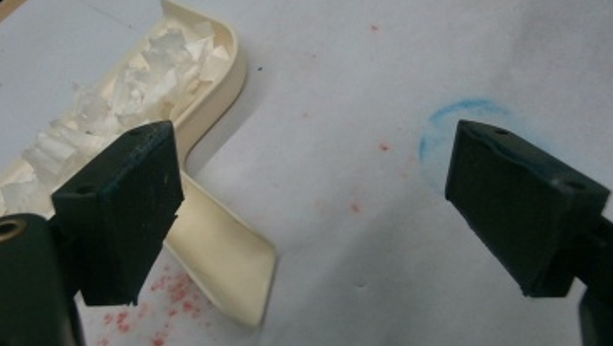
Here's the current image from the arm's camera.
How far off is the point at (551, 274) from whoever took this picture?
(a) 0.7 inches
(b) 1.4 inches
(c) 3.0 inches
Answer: c
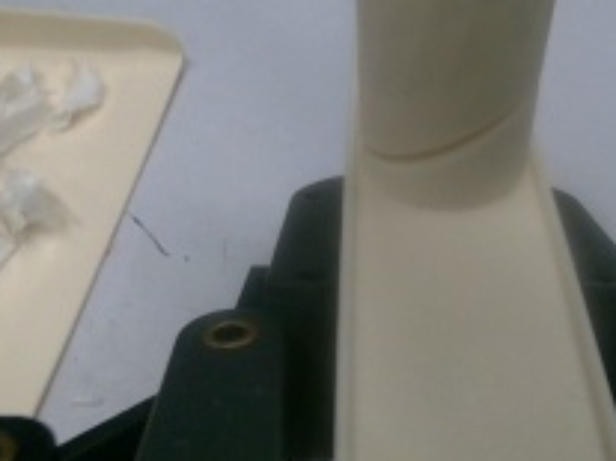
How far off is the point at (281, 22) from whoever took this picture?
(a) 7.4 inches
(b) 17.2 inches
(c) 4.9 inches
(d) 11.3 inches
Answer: d
